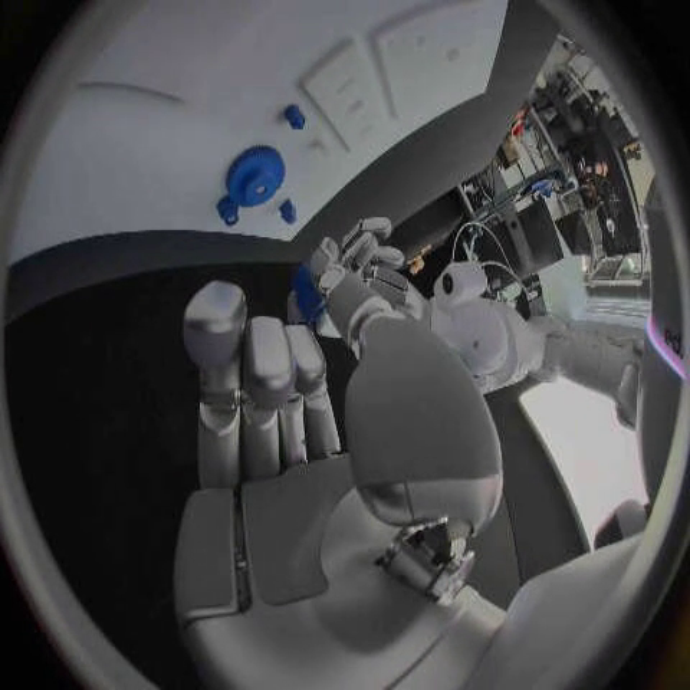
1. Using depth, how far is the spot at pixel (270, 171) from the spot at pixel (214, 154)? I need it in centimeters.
5.5 centimetres.
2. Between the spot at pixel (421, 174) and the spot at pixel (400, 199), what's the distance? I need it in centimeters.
8.1 centimetres.
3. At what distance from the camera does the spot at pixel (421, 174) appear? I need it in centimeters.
33.9 centimetres.
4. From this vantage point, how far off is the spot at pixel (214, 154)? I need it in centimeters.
11.1 centimetres.
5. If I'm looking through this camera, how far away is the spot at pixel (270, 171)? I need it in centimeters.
15.0 centimetres.
